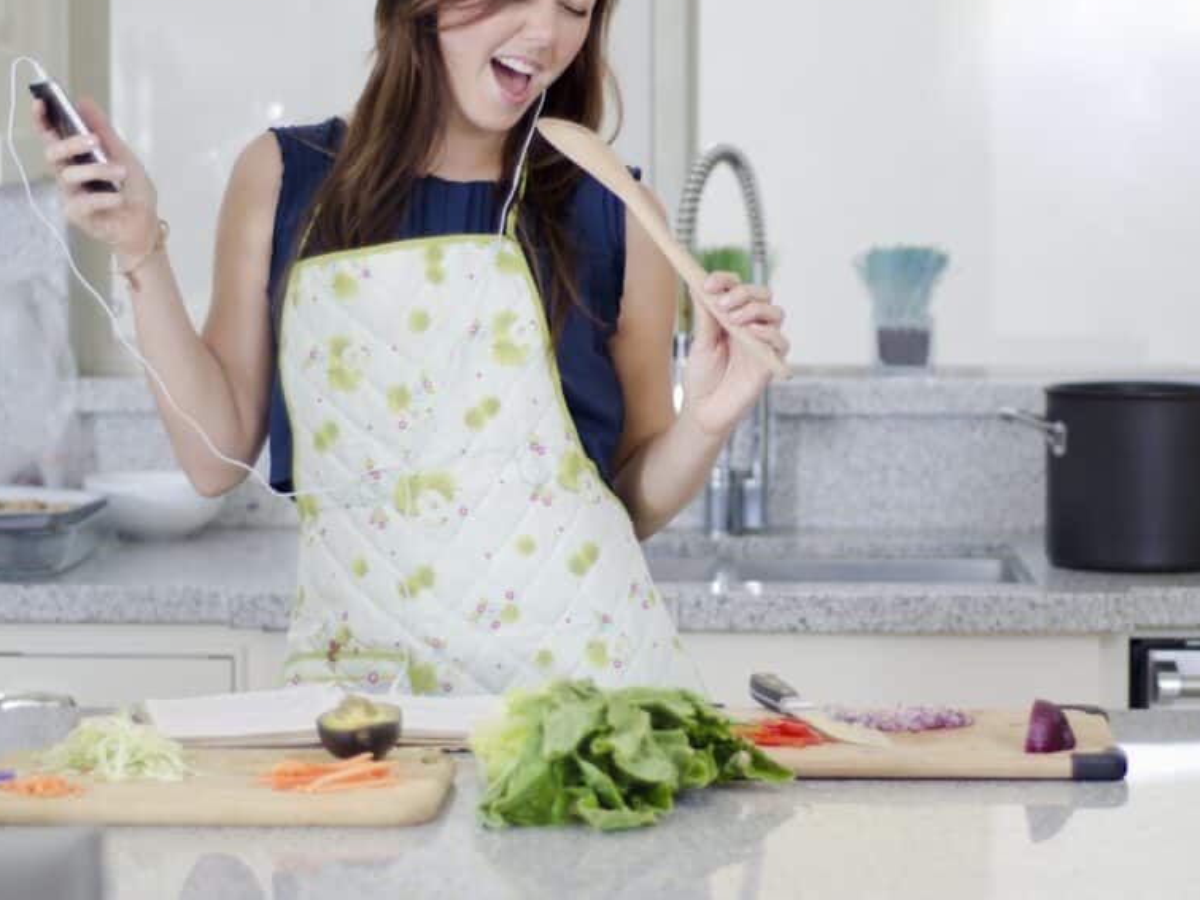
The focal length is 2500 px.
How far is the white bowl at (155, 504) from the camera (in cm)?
345.9
